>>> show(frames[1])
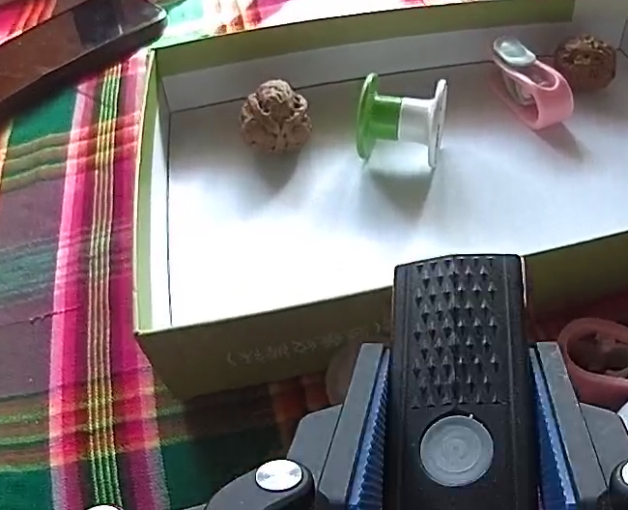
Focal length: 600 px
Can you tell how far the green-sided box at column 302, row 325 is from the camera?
about 6.3 inches

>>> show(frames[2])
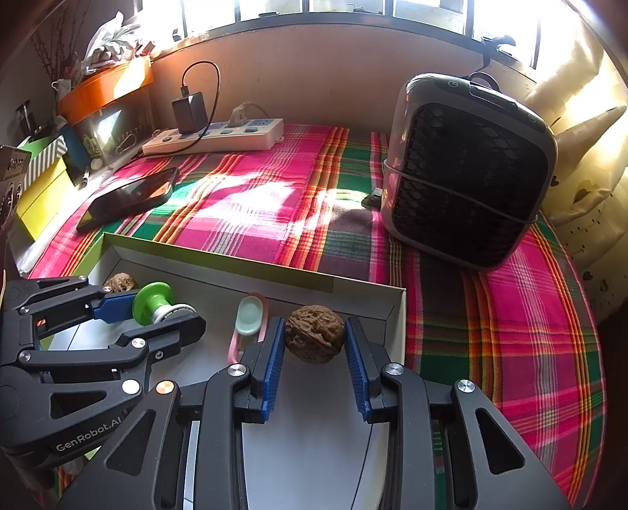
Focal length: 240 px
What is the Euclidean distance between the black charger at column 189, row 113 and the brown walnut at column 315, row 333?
about 14.8 inches

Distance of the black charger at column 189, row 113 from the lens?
about 11.4 inches

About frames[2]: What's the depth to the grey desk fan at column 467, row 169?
about 4.5 inches

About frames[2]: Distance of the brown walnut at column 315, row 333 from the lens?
about 4.2 inches

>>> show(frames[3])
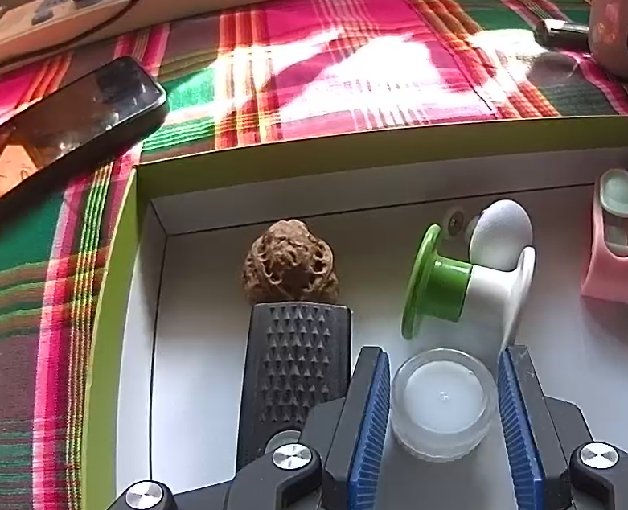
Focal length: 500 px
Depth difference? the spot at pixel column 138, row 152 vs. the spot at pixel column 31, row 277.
about 1.5 inches

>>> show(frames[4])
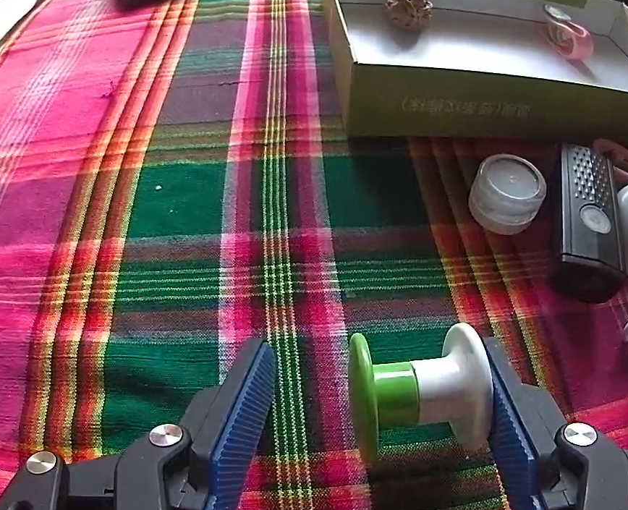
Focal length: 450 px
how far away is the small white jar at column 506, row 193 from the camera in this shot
about 5.8 inches

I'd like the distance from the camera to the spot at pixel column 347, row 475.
about 4.4 inches

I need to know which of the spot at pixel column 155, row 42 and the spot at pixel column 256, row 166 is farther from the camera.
the spot at pixel column 155, row 42

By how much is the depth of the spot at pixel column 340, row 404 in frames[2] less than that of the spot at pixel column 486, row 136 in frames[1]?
5.0 inches

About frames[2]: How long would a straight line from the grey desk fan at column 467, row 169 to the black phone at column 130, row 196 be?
about 13.5 inches

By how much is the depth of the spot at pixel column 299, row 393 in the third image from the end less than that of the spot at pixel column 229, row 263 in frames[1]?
3.6 inches

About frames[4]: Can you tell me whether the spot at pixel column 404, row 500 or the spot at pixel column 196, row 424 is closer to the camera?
the spot at pixel column 196, row 424

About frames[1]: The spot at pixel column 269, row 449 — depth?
about 6.6 inches

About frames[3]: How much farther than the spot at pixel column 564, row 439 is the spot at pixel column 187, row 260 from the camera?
about 3.8 inches

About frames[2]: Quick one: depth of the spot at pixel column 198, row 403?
about 2.5 inches

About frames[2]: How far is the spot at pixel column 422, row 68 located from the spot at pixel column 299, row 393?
about 17.8 inches

